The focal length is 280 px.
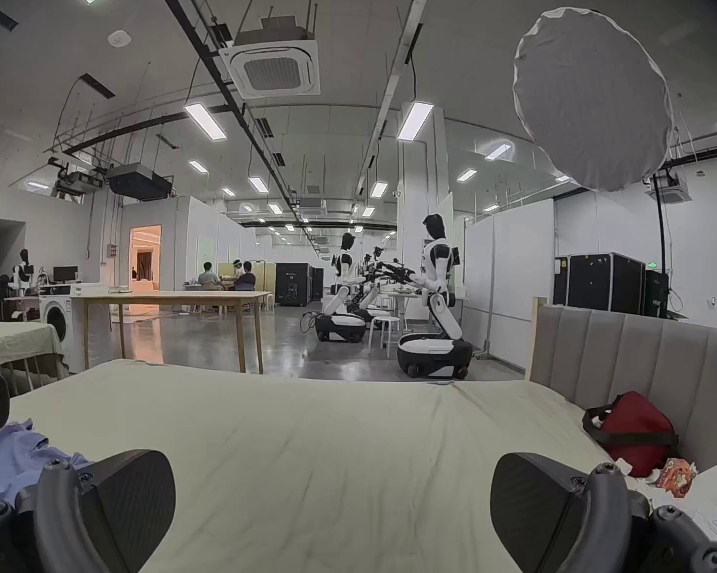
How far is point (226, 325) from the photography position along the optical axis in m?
5.03

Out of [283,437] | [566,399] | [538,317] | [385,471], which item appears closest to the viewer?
[385,471]

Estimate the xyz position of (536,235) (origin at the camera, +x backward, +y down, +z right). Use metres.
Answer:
(-2.538, -0.564, 1.814)

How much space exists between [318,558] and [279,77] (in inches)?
150.28

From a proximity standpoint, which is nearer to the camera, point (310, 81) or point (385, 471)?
point (385, 471)

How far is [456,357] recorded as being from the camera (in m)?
2.44

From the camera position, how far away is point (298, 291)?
25.404 feet

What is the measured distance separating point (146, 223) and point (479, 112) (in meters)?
8.63

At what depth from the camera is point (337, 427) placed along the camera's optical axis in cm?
69.0

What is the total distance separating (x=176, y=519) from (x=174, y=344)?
397.8 centimetres

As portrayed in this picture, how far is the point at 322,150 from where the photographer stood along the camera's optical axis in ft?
24.27

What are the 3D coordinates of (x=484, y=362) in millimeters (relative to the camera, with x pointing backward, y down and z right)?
(-3105, 866, 1525)

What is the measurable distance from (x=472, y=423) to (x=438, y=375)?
184.1 cm

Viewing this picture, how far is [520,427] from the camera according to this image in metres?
0.68

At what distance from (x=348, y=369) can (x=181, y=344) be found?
253.8 centimetres

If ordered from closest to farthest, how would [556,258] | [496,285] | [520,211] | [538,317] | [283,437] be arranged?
[283,437] → [538,317] → [520,211] → [496,285] → [556,258]

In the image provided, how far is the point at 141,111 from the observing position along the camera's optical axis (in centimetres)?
352.5

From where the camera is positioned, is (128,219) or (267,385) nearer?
(267,385)

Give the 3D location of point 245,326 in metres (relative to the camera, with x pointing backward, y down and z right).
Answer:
(-5.046, 0.741, -2.137)

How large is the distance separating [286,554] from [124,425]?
58.2cm

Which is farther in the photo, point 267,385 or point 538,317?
point 538,317

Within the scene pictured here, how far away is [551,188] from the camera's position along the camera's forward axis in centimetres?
685.6

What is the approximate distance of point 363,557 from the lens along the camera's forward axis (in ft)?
0.90
